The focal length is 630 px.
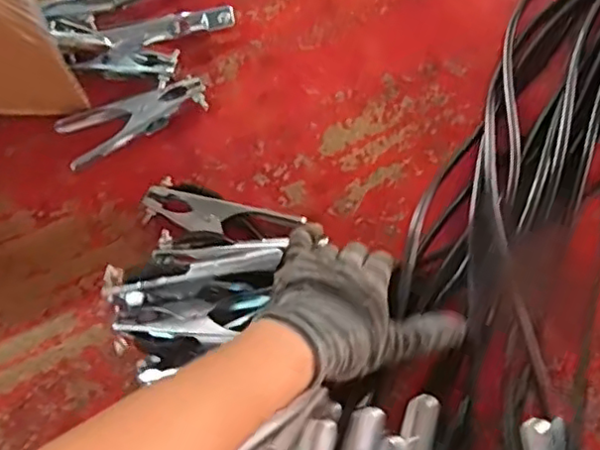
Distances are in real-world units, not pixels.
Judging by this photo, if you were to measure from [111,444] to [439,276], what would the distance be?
27.5 cm

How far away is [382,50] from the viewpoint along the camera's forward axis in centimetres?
60.6

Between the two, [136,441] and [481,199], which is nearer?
[136,441]

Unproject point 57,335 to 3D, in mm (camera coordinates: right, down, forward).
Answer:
(-190, 85, 513)

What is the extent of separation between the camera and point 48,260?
535mm

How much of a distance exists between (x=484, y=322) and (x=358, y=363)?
4.73 inches

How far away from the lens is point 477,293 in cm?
48.2

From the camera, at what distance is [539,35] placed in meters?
0.595

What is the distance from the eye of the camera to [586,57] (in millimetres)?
570

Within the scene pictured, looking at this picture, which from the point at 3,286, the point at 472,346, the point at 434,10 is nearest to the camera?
the point at 472,346

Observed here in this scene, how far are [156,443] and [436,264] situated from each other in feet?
0.852

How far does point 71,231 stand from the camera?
1.796 ft

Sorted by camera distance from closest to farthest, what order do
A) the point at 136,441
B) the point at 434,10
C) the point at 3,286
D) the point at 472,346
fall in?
the point at 136,441, the point at 472,346, the point at 3,286, the point at 434,10

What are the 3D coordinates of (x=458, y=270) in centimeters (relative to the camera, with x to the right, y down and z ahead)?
(12.4, 3.4, 49.0)

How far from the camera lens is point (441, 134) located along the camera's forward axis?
0.571 m

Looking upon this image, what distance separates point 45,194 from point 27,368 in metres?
0.146

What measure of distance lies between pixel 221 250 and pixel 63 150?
18.3 cm

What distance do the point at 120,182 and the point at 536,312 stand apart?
36.3cm

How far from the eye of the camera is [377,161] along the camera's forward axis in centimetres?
56.5

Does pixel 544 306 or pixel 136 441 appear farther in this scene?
pixel 544 306

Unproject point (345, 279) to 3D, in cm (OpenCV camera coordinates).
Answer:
(3.2, 3.6, 43.6)

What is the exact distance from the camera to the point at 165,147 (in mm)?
569

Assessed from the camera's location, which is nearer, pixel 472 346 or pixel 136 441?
pixel 136 441
